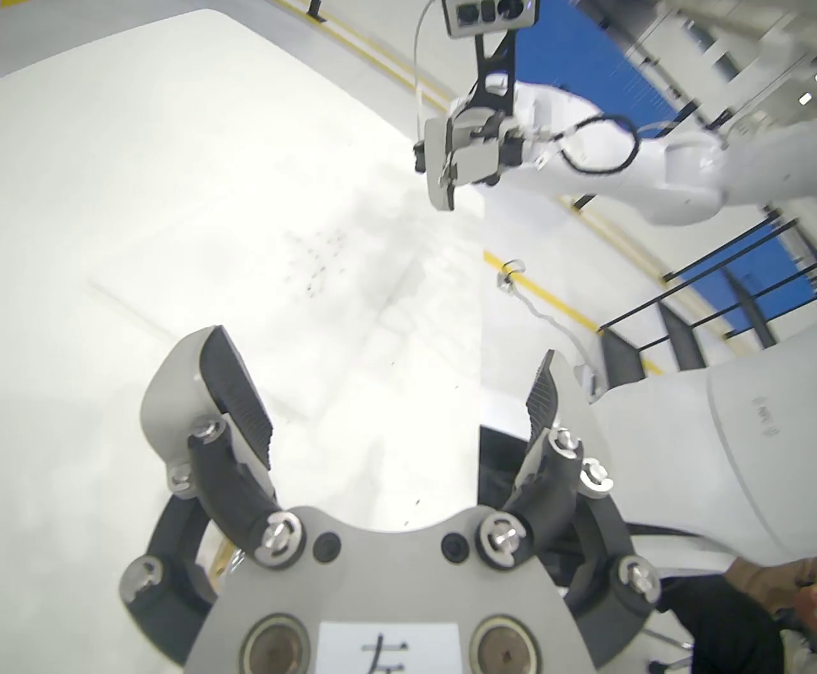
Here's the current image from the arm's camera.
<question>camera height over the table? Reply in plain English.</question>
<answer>The camera is 10.0 in above the table.</answer>
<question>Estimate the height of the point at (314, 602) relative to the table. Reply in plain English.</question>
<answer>The point at (314, 602) is 7.4 in above the table.</answer>
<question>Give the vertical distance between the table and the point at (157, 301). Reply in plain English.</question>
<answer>Measured up from the table, the point at (157, 301) is at 0.0 in.</answer>
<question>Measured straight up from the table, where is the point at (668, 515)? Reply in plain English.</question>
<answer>The point at (668, 515) is 3.8 in above the table.</answer>
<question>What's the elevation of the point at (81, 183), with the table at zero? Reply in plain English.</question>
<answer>The point at (81, 183) is 0.0 in above the table.</answer>
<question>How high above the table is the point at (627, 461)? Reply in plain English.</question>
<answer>Relative to the table, the height of the point at (627, 461) is 2.8 in.</answer>
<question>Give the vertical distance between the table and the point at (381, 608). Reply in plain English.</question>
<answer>Relative to the table, the height of the point at (381, 608) is 7.7 in.</answer>
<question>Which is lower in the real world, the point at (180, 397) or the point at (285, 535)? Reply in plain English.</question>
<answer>The one that's lower is the point at (180, 397).</answer>
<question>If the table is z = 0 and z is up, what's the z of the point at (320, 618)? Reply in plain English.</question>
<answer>Measured up from the table, the point at (320, 618) is at 7.5 in.</answer>
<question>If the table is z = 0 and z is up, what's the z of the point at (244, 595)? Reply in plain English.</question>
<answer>Relative to the table, the height of the point at (244, 595) is 7.2 in.</answer>
